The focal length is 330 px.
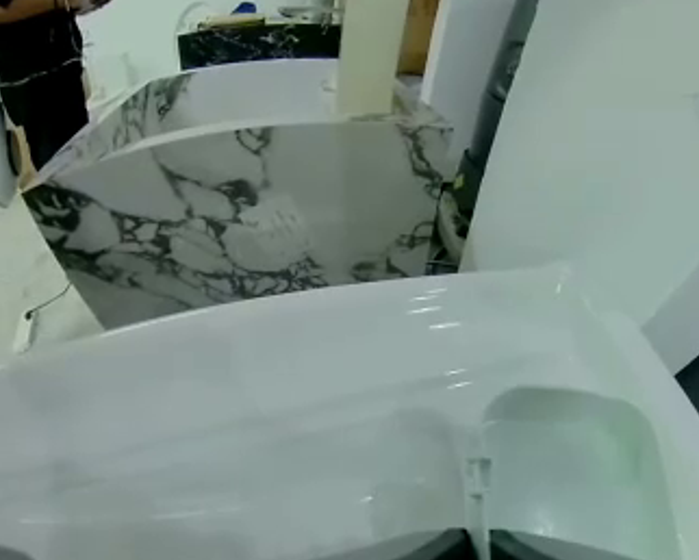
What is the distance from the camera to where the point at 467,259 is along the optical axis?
0.35 metres

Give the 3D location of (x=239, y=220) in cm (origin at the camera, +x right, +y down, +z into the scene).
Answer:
(-12.3, -6.8, 39.7)

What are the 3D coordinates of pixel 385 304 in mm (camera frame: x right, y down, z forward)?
(17, 12, 166)

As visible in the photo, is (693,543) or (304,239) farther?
(304,239)

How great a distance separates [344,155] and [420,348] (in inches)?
10.90

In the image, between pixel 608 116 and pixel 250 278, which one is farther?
pixel 250 278

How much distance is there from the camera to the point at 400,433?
0.401 feet

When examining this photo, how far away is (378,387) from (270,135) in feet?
0.96

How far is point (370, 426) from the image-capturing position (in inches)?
4.91

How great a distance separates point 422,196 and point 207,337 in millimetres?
330

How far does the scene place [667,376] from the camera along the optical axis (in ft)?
0.36

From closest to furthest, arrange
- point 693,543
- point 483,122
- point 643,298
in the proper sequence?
point 693,543 → point 643,298 → point 483,122

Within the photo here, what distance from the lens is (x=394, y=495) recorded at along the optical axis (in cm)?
10.4

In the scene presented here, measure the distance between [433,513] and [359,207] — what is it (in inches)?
14.21

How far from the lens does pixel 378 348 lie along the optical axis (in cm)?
15.1

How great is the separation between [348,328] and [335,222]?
28.2 cm

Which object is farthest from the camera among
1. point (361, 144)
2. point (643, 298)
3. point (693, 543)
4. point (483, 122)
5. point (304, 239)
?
point (483, 122)

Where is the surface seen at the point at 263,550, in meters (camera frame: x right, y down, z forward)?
(-0.038, 0.090, 0.096)

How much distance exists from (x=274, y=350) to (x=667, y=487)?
0.19 m

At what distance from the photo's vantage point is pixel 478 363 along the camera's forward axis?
0.469ft

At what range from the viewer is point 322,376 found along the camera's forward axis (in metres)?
0.14

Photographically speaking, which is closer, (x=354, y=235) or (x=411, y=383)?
(x=411, y=383)

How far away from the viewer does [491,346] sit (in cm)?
14.8
